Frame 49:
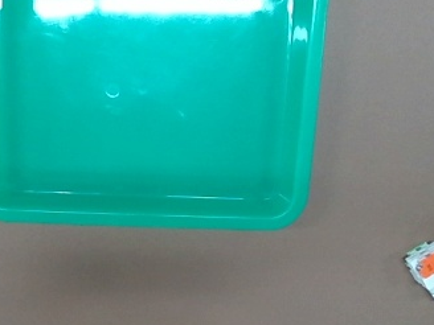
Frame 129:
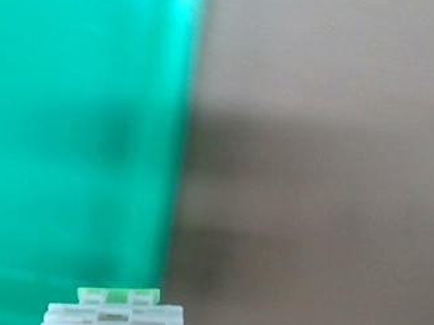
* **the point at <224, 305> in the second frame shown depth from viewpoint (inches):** 11.9
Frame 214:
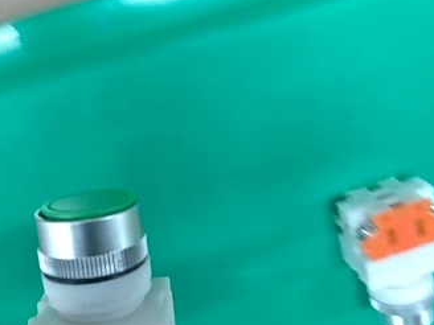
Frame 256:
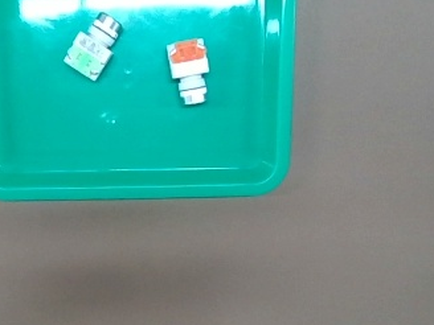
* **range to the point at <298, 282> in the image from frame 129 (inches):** 11.9
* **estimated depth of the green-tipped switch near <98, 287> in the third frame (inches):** 4.6
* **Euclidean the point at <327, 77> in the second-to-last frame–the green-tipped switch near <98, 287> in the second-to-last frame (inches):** 5.5
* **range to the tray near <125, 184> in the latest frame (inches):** 20.8
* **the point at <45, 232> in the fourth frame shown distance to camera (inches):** 21.5
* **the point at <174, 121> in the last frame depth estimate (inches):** 21.7
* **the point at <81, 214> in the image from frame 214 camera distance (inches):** 4.7
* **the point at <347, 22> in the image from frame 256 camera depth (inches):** 22.2
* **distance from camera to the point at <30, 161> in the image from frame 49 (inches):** 19.7
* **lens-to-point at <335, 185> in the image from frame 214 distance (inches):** 9.2
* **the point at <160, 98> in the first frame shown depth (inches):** 20.1
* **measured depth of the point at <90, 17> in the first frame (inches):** 19.2
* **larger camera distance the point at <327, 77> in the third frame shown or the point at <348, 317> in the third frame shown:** point at <348, 317> in the third frame shown
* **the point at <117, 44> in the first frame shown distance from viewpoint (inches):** 19.5
